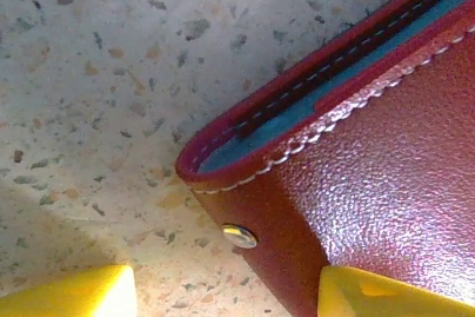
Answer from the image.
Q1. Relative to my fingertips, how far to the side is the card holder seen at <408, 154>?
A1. right: 3.2 centimetres

